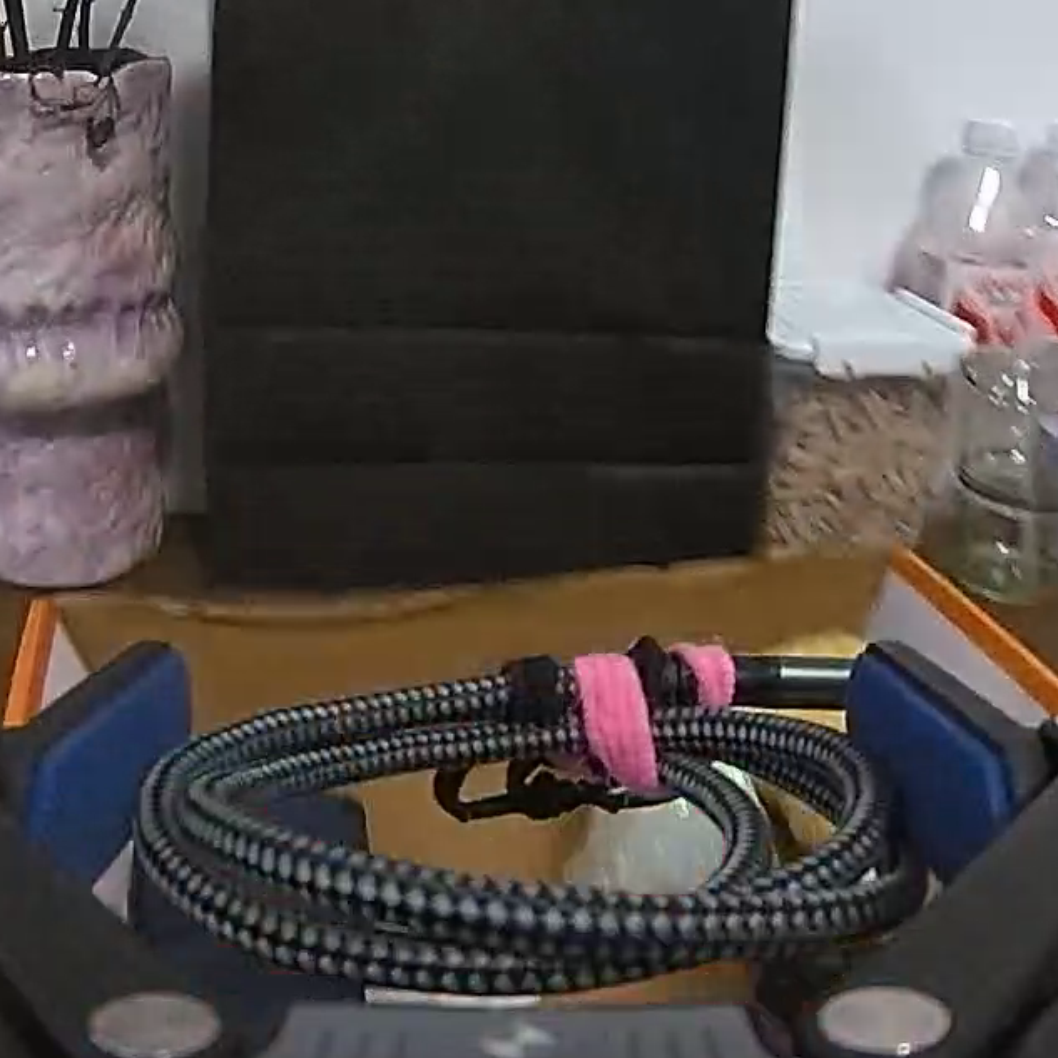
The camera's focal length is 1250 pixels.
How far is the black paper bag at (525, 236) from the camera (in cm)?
55.1
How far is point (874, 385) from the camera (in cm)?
59.2
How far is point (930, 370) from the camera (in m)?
0.593
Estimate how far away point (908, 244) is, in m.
0.691
